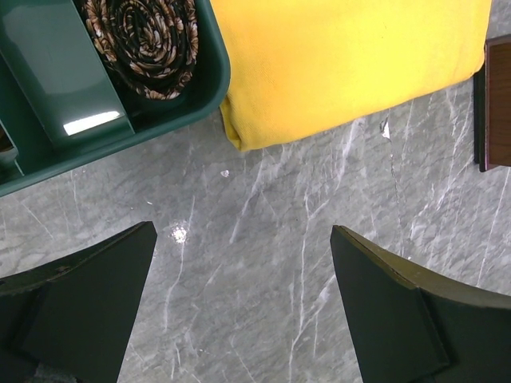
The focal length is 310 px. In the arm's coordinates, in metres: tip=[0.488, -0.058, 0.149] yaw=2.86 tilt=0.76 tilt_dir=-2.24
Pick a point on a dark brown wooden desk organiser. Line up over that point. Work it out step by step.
Dark brown wooden desk organiser: at (492, 80)
Spot straight below the gripper: (196, 186)
Offset right in the image ~ 0.309 m
Offset up in the image ~ 0.105 m
Image right, in the arm's axes = (cos(yaw), sin(yaw)) = (cos(2.86), sin(2.86)) = (-0.961, 0.278)
Image up, in the arm's axes = (-sin(yaw), cos(yaw)) = (-0.278, -0.961)
Move = offset right * image right + offset up * image up = 0.309 * (-0.961, 0.278) + 0.105 * (-0.278, -0.961) = (-0.326, -0.015) m
Target = tip + move = (0.488, -0.058) + (-0.326, -0.015) = (0.162, -0.073) m
Distance to move = sqrt((-0.326)**2 + (-0.015)**2) = 0.326 m
Lined up before moving (within 0.02 m)? 0.326 >= 0.02, so no
